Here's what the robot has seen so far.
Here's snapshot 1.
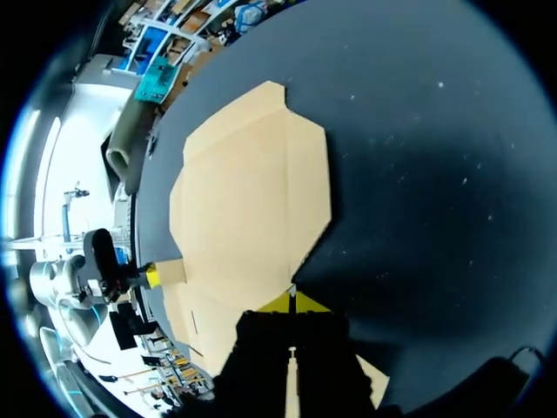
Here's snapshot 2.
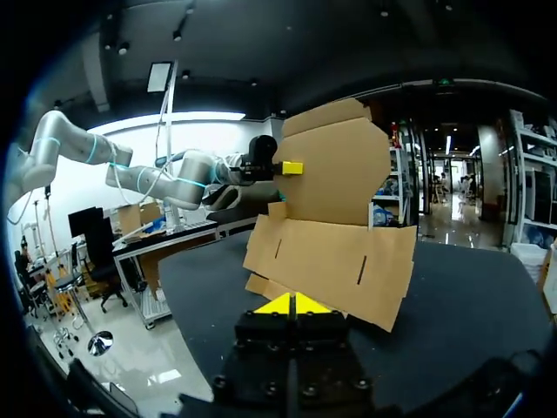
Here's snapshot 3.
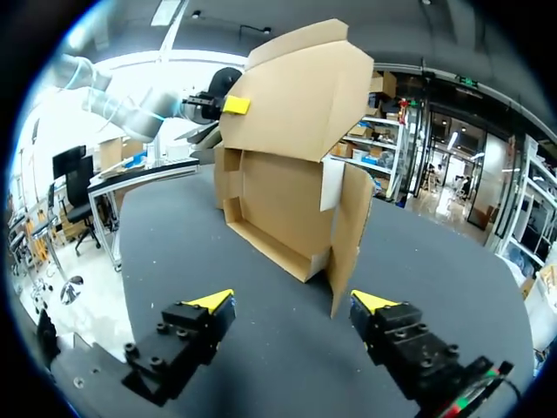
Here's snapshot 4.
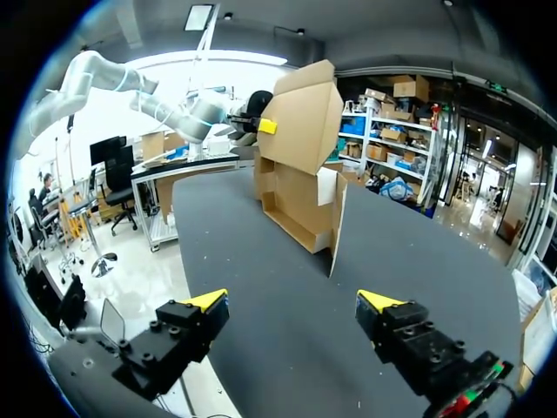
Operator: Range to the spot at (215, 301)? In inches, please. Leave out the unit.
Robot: 3.4
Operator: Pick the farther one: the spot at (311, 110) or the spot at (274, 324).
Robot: spot at (311, 110)
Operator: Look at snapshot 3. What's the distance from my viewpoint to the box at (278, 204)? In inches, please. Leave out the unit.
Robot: 10.2
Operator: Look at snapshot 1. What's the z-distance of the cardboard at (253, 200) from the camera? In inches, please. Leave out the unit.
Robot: 5.9
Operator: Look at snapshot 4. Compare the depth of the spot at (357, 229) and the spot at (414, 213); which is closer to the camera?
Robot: spot at (357, 229)
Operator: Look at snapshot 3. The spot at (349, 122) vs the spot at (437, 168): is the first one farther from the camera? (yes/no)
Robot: no
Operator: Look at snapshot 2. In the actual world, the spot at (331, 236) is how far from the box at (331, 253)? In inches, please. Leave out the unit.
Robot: 1.2
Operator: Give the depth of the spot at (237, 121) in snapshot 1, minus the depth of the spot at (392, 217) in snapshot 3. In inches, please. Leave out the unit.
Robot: -10.8
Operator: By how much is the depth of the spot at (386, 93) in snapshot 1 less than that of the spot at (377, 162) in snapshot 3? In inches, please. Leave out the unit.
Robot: 88.7
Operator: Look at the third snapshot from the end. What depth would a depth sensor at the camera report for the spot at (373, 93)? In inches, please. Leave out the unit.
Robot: 91.9
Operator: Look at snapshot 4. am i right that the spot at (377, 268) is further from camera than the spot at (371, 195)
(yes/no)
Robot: no
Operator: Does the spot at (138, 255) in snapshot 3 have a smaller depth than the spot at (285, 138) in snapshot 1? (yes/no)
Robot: no
